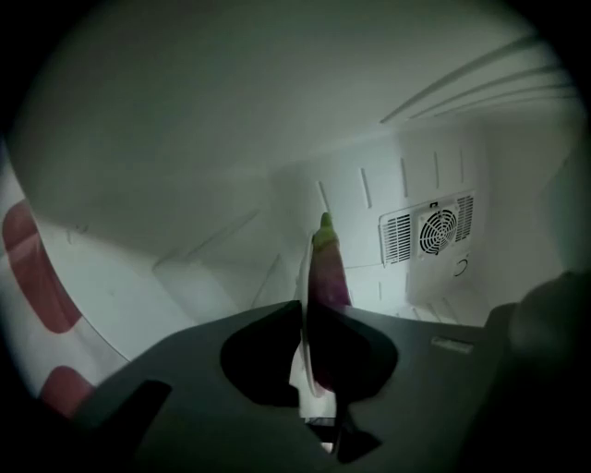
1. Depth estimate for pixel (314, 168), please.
Roughly 18 centimetres.
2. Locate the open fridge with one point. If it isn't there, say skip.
(232, 121)
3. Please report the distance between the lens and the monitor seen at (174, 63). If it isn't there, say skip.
skip
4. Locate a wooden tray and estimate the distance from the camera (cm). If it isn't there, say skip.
skip
